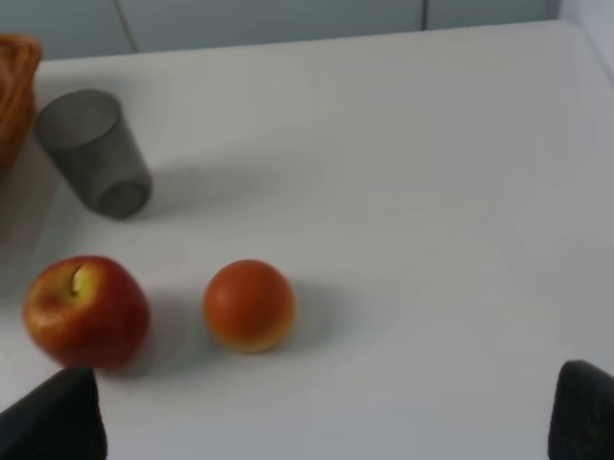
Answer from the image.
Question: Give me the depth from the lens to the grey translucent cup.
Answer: Approx. 50.0 centimeters.

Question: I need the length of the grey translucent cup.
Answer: Approx. 11.2 centimeters.

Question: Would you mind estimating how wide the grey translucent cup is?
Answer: Approx. 6.3 centimeters.

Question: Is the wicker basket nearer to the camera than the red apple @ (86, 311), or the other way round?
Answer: The red apple.

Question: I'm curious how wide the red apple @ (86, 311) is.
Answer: Approx. 8.3 centimeters.

